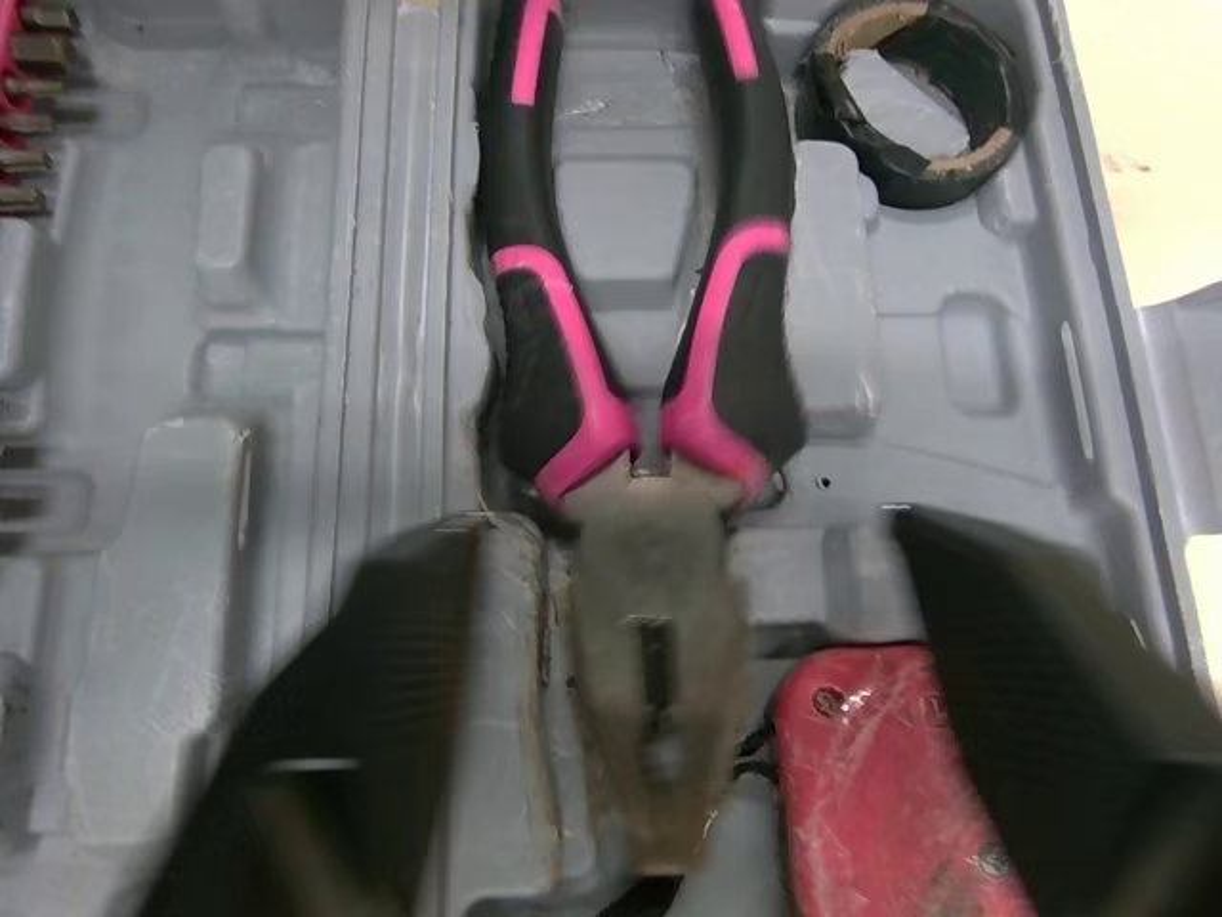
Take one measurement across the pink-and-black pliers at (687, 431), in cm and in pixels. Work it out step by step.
Actual span ≈ 4.9 cm
Endpoints: (499, 440), (802, 427)
Span in the image = sqrt((802 - 499)^2 + (440 - 427)^2) = 303 px
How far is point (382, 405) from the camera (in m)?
0.123
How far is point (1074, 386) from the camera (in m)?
0.135
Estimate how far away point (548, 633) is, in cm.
11.7
